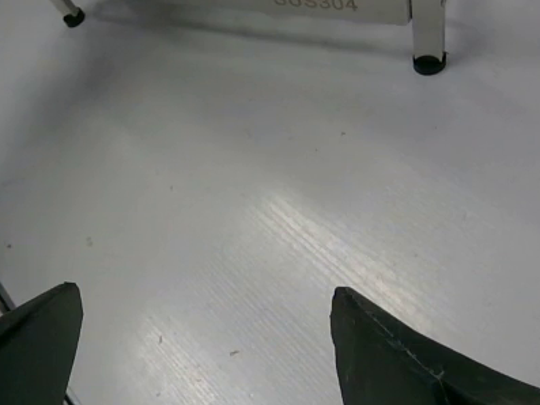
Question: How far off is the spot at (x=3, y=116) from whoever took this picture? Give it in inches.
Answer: 21.5 in

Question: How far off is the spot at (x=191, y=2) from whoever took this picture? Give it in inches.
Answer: 17.3 in

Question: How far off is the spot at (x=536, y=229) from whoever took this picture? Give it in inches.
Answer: 13.3 in

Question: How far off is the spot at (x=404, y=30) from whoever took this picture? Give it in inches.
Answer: 17.1 in

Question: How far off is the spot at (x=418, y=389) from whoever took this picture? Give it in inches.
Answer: 3.2 in

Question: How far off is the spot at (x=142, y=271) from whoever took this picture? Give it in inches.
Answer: 16.1 in

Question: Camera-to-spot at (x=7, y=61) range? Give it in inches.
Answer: 23.1 in

